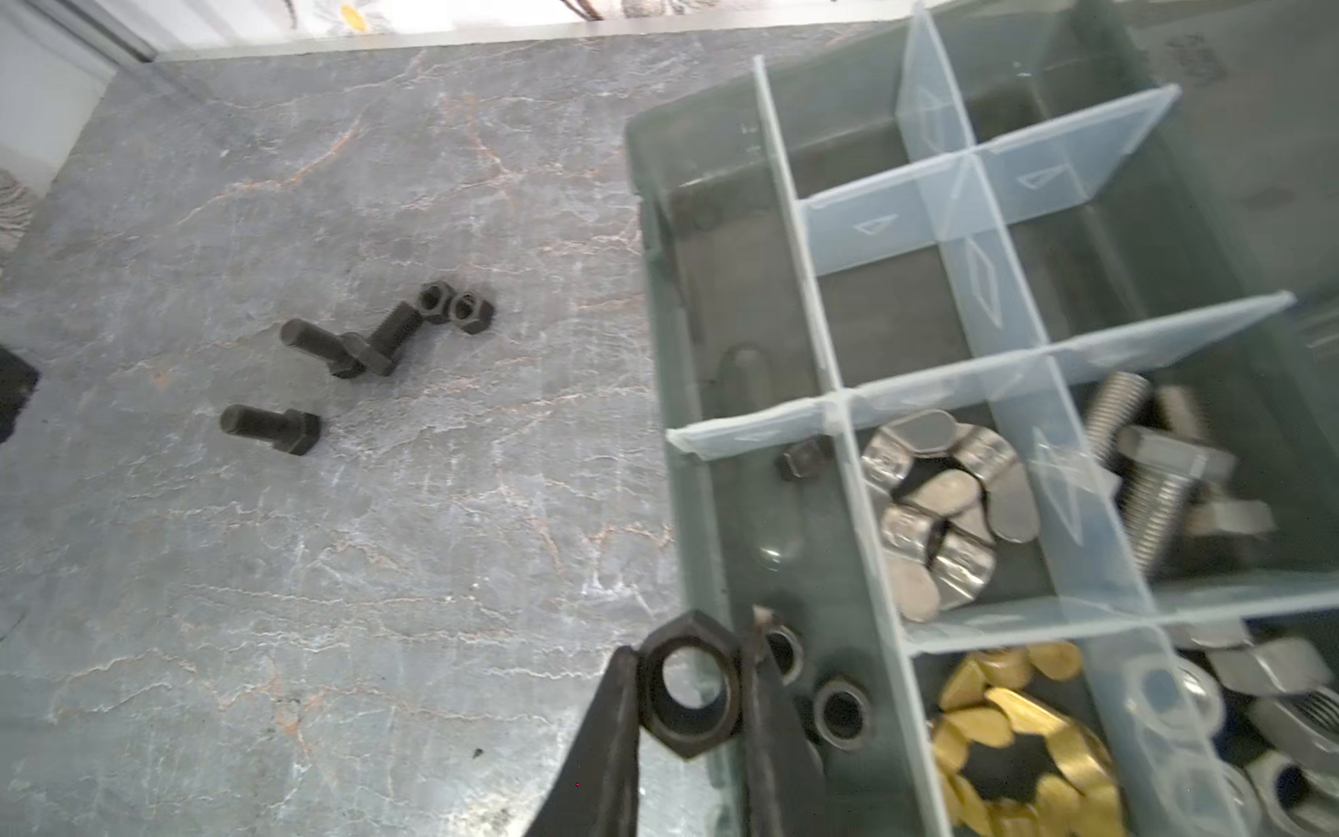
Between the hex nut at column 690, row 730 and the smoky grey plastic organizer box at column 778, row 545, the one closer to the camera is the hex nut.
Taking depth into account, the smoky grey plastic organizer box at column 778, row 545 and the hex nut at column 690, row 730 are 5 inches apart.
